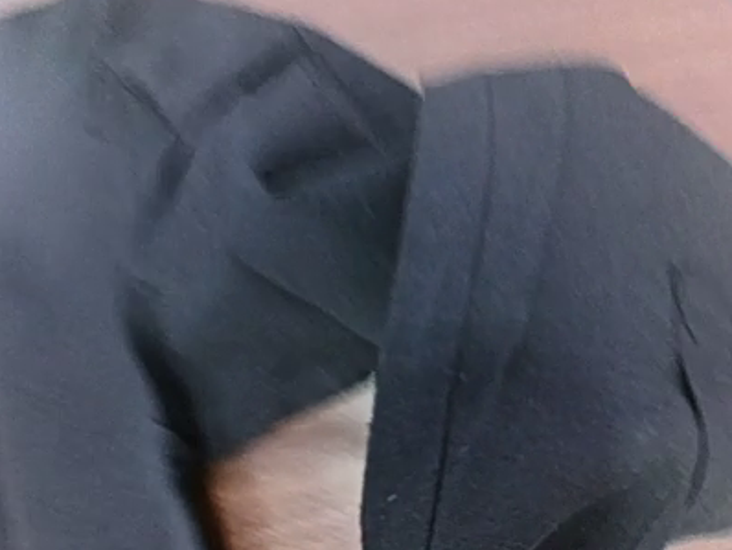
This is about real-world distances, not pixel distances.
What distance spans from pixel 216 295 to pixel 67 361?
6.9cm

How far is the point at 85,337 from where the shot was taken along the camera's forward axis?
8.39 inches

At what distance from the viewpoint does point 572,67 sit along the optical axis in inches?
8.43

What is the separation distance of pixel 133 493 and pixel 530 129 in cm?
18.0

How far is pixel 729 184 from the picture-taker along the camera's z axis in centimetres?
19.3

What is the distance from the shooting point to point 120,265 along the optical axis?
0.22 metres

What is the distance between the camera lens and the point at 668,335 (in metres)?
0.18

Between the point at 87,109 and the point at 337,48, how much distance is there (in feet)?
0.37

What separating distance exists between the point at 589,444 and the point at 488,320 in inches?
1.82

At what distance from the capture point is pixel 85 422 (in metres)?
0.20

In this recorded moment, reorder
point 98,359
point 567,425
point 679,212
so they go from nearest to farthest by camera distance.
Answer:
point 567,425 < point 679,212 < point 98,359

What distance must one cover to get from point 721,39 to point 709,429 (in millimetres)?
160

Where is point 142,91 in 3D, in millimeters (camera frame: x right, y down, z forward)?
(-91, -75, 235)

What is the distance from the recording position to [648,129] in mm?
199

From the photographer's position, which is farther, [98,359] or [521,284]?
[98,359]

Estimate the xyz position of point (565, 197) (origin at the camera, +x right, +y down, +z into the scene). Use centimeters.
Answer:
(6.2, -2.5, 18.8)

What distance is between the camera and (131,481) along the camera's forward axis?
196 mm

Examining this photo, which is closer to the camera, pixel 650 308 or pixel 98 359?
pixel 650 308

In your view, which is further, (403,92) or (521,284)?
(403,92)

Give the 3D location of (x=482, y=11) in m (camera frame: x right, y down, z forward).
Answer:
(0.044, -0.107, 0.234)

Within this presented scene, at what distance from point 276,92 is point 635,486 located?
6.87 inches

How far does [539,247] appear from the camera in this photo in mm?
182

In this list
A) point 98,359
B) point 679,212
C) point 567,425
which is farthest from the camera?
point 98,359
